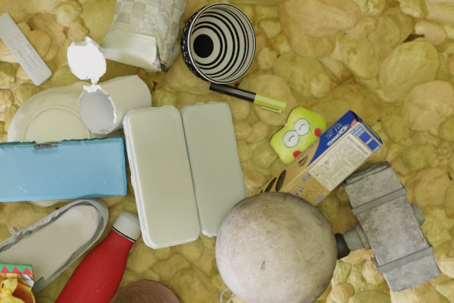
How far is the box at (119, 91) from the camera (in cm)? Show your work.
Edges: (67, 48), (122, 124)
True size ≈ 14.2 cm
Size in pixels = √((122 - 67)² + (124 - 48)²) = 94 px
Focal length ≈ 710 px
Depth = focal length × true size / size in pixels = 710 × 14.2 / 94 = 107.3 cm
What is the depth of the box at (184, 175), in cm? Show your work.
Edges: (164, 106), (191, 242)
True size ≈ 20.8 cm
Size in pixels = √((191 - 164)² + (242 - 106)²) = 139 px
Depth = focal length × true size / size in pixels = 710 × 20.8 / 139 = 106.2 cm
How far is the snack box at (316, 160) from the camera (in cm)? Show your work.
Edges: (261, 192), (352, 111)
True size ≈ 17.9 cm
Size in pixels = √((352 - 261)² + (192 - 111)²) = 122 px
Depth = focal length × true size / size in pixels = 710 × 17.9 / 122 = 104.2 cm
